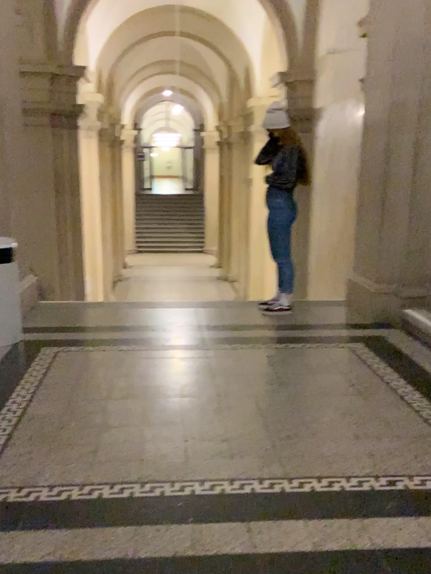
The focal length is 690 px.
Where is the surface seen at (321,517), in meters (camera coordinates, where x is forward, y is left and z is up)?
(2.43, -0.38, -0.83)

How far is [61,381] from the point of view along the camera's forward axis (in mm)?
3964

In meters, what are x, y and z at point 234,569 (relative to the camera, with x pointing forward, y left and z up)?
(2.11, -0.06, -0.88)

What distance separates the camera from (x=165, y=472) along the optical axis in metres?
2.78

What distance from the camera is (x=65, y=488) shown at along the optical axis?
8.65 feet

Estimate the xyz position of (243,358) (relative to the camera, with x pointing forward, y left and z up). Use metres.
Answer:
(4.47, -0.19, -0.47)

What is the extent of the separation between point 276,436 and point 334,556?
101 centimetres

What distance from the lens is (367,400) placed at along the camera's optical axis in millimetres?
3676

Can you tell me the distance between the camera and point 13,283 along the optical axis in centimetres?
483

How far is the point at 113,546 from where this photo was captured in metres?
2.23

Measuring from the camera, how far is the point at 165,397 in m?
3.69

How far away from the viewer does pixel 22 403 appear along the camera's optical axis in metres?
3.58

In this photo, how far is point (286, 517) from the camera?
243 centimetres
